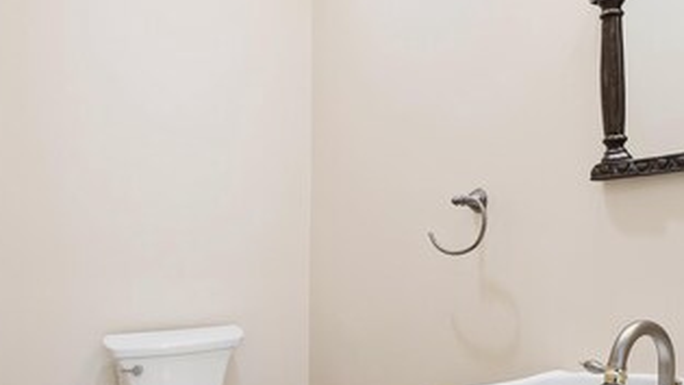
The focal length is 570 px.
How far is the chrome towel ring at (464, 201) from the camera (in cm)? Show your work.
Endpoints: (485, 190), (442, 254)
Physical size: about 18.2 cm
Size in pixels = sqrt((485 - 442)^2 + (254 - 190)^2) = 77 px
Distance = focal length * physical size / size in pixels = 570 * 18.2 / 77 = 134.7 cm
